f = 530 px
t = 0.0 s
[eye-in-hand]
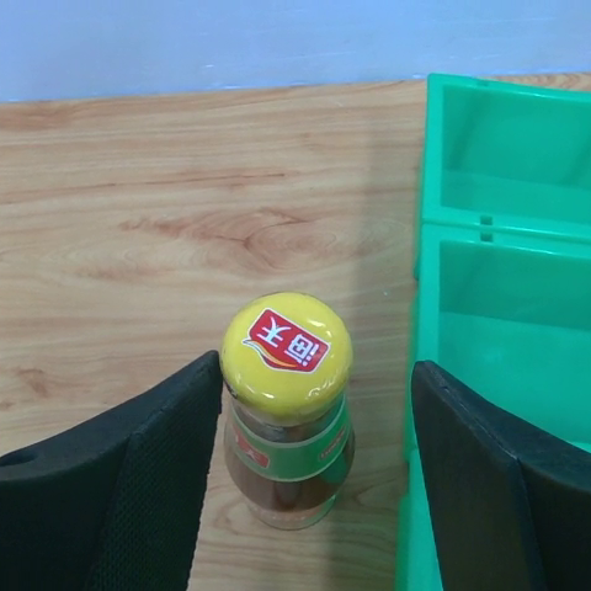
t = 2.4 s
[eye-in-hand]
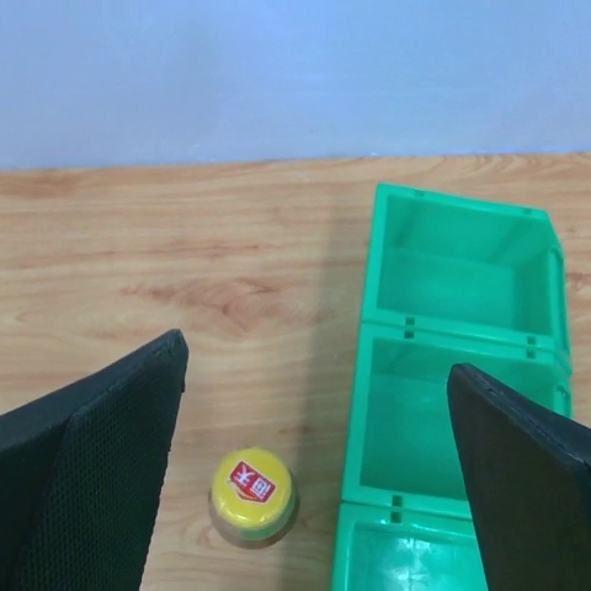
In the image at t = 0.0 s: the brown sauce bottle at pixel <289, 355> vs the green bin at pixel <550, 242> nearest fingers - the brown sauce bottle
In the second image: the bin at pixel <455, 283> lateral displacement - right 12.3 cm
